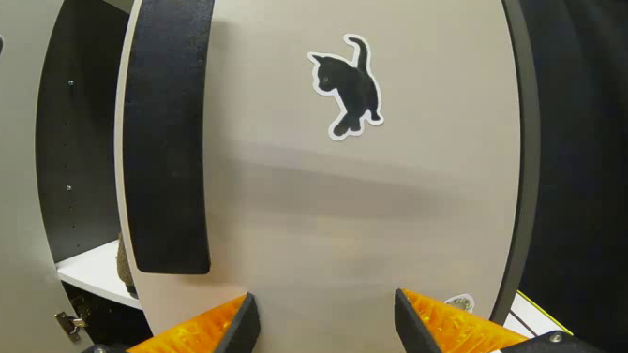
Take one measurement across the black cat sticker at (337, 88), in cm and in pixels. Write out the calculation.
Physical size ~ 2.9 cm
Opposite edges: (317, 93), (375, 79)
Size in the image = sqrt((375 - 317)**2 + (93 - 79)**2) = 60 px
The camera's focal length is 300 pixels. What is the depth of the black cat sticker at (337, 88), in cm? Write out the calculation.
Depth = focal length * physical size / size in the image = 300 * 2.9 / 60 = 14.5 cm
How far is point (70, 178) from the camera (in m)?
0.328
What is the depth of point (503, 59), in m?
0.146
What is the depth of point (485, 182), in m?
0.148
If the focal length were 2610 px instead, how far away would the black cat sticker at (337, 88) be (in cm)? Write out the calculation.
Depth = focal length * physical size / size in the image = 2610 * 2.9 / 60 = 126.2 cm
